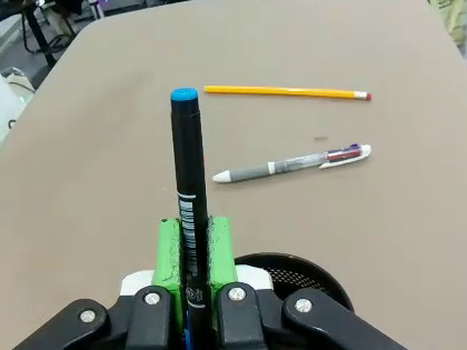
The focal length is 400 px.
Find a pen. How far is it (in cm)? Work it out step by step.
Pixel: (354, 152)
Edges: (215, 181), (370, 150)
Apparent span = √((370 - 215)² + (181 - 150)²) = 158 px
Actual span ≈ 14.2 cm
Distance from the camera = focal length × actual span / apparent span = 400 × 14.2 / 158 = 35.9 cm
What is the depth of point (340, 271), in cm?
27.0
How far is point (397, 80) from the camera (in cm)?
39.8
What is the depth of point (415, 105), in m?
0.365
